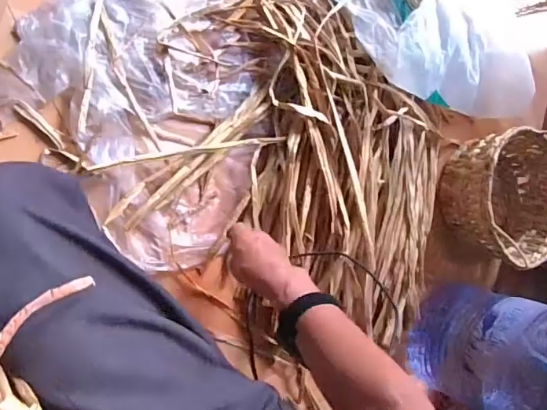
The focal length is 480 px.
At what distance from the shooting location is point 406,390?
39.0 cm

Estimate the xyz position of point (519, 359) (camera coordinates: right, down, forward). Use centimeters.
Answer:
(40.4, 22.2, 66.4)

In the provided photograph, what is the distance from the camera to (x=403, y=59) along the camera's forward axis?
0.79m

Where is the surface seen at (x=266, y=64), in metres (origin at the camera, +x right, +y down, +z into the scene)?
(-0.004, -0.236, 0.794)

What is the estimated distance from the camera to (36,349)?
29.1 centimetres

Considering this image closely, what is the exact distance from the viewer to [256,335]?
0.78 meters

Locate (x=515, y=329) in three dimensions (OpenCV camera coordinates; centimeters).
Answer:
(40.9, 18.4, 70.3)

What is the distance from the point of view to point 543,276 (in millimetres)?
996

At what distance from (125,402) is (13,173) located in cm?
18.8

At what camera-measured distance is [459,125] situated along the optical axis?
99.2 cm

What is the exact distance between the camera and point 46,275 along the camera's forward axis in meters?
0.29

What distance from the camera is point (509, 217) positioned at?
39.89 inches

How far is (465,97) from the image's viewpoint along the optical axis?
88.2 centimetres
